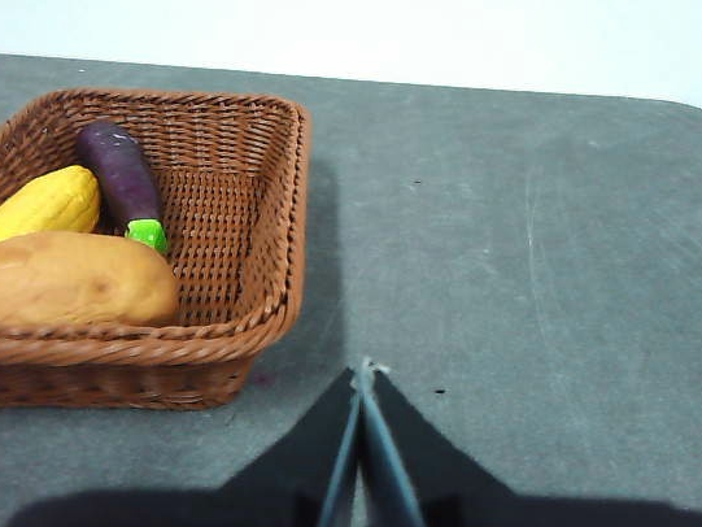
Which object has the greater depth, the surface at (156, 59) or the surface at (502, 252)?
1. the surface at (502, 252)
2. the surface at (156, 59)

2. the surface at (156, 59)

Verify: the surface at (351, 292) has smaller depth from the camera than the corn seen at (29, 213).
1. No
2. Yes

1. No

How much farther away does the surface at (510, 454) sit than the surface at (444, 518)?
1. 10.0 centimeters
2. 20.2 centimeters
3. 2.5 centimeters
4. 5.0 centimeters

2. 20.2 centimeters

Give the depth of the surface at (601, 377) relative to the camera.
1. 30.9 centimeters
2. 17.0 centimeters

1. 30.9 centimeters

The surface at (471, 362) is less than 70 centimeters from camera, true?
1. Yes
2. No

1. Yes

